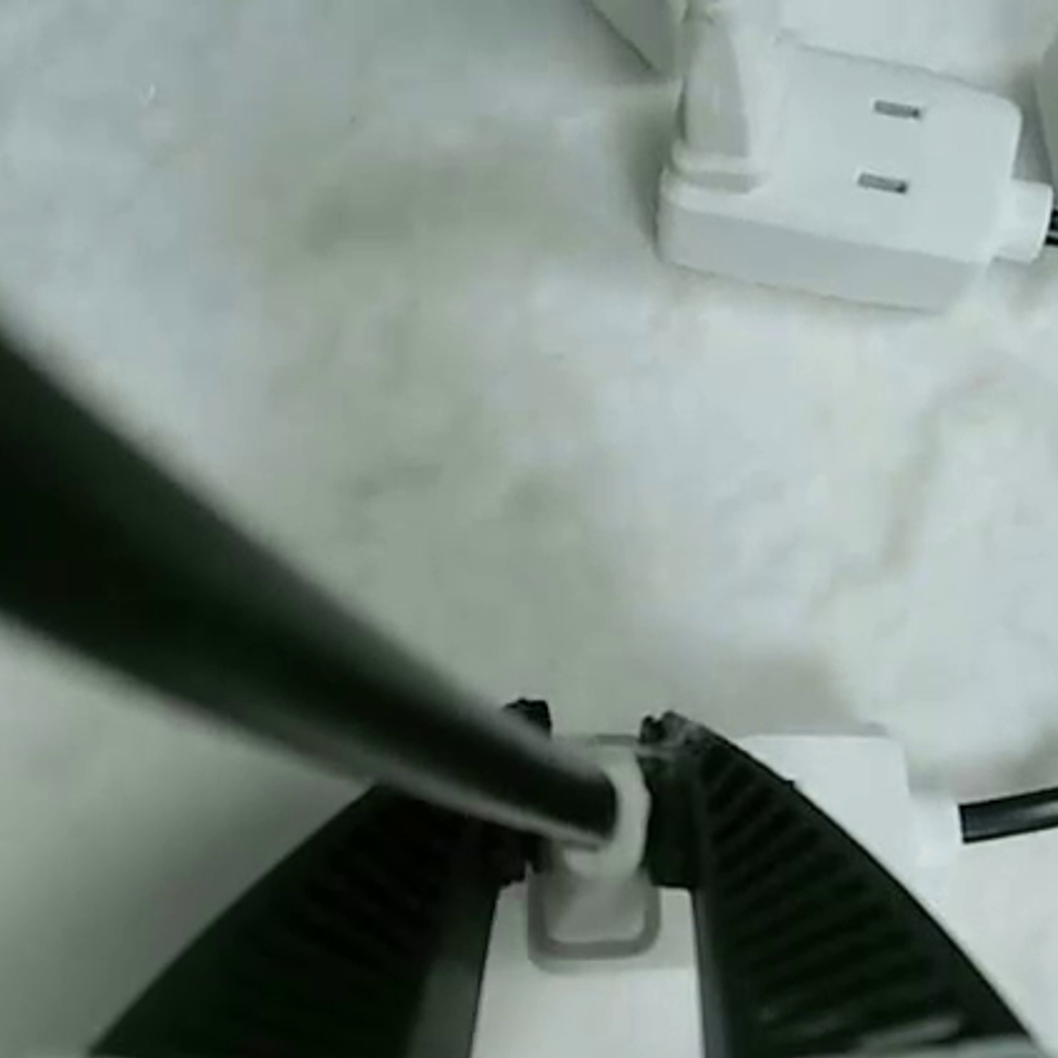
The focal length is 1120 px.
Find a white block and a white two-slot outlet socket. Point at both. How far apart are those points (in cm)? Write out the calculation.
White block: pixel (841, 764), depth ~ 14.4 cm
White two-slot outlet socket: pixel (841, 176), depth ~ 16.0 cm
Gap in the image plane ~ 8.1 cm
Depth gap = 16.0 - 14.4 = 1.6 cm
Distance = sqrt(gap in the image plane**2 + depth gap**2) = sqrt(8.1**2 + 1.6**2) = 8.3 cm
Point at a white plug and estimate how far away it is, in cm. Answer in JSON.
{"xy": [591, 909], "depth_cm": 12.4}
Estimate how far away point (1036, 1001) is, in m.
0.153
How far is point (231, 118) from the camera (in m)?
0.185
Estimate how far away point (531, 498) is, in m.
0.170
